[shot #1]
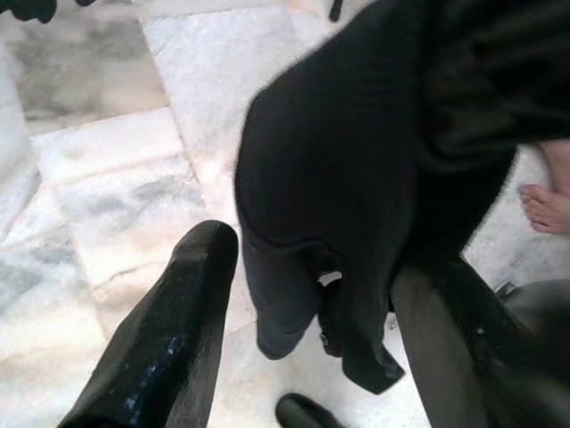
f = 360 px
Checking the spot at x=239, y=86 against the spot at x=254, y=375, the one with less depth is the spot at x=254, y=375.
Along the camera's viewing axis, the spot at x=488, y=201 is 8 cm out.
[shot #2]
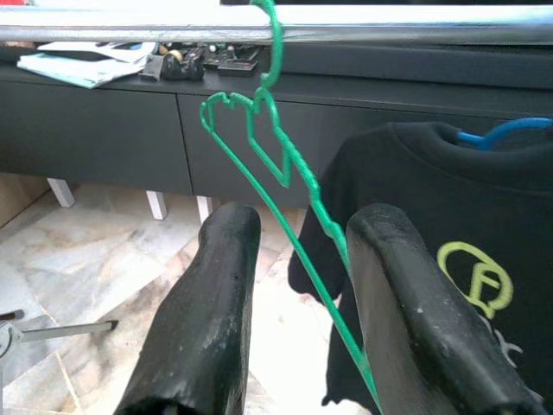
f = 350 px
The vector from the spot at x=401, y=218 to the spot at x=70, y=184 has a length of 152 cm.
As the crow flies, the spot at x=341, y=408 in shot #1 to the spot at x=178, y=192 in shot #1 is 51 cm.
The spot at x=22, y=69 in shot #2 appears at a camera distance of 94 cm.
